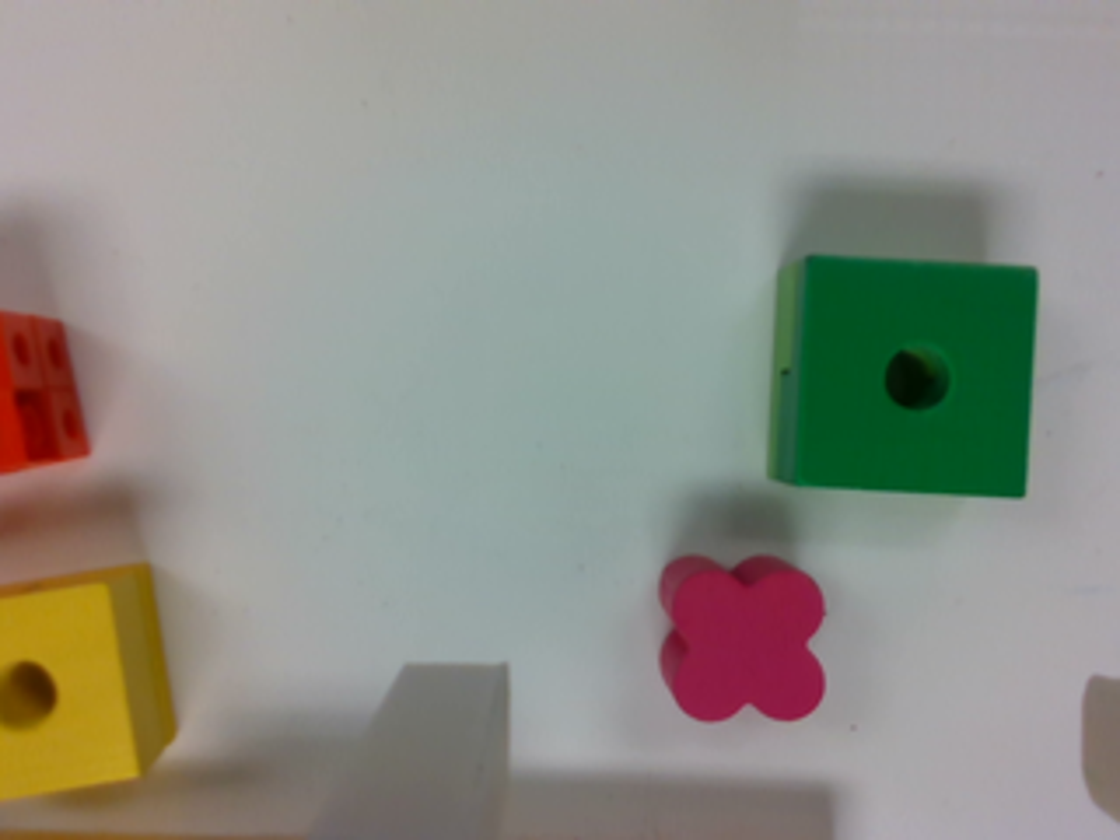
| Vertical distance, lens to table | 300 mm |
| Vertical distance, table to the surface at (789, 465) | 24 mm |
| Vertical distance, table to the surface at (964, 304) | 29 mm |
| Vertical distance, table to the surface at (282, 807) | 0 mm |
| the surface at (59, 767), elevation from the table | 29 mm |
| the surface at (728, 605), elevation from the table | 26 mm |
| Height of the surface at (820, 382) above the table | 29 mm |
